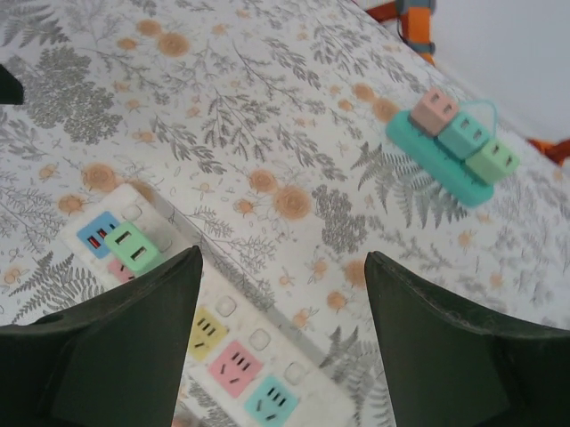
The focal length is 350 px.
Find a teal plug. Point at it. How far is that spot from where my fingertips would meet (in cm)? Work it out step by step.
Where the fingertips would meet: pixel (282, 257), depth ≈ 14.9 cm
Teal plug: pixel (129, 245), depth ≈ 27.3 cm
Forward = object depth − fingertip depth = 27.3 − 14.9 = 12.4 cm
Right of the fingertips ≈ -12.1 cm
Down from the fingertips ≈ 0.7 cm
Total distance = √(forward² + right² + down²) = √(12.4² + (-12.1)² + 0.7²) = 17.3 cm
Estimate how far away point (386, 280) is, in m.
0.12
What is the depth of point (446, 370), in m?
0.07
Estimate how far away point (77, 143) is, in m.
0.38
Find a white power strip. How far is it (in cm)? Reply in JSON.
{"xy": [265, 384], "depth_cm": 29.5}
